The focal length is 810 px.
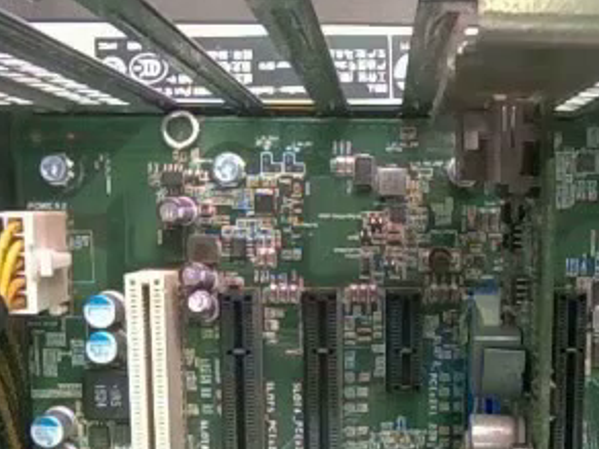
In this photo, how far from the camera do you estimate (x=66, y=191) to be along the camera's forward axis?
21.3 centimetres

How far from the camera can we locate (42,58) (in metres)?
0.142

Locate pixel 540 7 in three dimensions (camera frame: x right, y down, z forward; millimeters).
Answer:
(28, -25, 93)

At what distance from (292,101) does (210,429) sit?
8.5 cm

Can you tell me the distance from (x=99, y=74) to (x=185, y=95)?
0.031 meters

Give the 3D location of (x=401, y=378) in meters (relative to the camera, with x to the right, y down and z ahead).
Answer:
(0.025, 0.038, 0.199)

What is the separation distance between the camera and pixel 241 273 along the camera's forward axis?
0.684 ft

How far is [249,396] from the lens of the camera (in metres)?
0.206

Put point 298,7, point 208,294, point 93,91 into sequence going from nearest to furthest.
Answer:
point 298,7 < point 93,91 < point 208,294

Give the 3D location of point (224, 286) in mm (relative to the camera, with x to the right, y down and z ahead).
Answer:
(-18, 16, 208)

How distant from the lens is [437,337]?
0.202 meters

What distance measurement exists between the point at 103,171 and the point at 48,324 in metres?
0.041

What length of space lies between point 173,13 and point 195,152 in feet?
0.319

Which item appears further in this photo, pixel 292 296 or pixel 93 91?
pixel 292 296

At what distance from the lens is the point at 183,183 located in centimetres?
21.0

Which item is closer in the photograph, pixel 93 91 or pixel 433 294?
pixel 93 91

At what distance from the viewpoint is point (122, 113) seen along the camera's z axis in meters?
0.211

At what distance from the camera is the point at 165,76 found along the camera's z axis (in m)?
0.169

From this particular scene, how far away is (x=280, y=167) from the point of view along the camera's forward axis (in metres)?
0.207

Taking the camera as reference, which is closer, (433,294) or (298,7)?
(298,7)

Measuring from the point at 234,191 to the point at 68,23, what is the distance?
0.087 m

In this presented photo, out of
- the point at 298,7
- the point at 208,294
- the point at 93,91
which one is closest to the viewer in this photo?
the point at 298,7

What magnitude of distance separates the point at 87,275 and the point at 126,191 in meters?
0.023
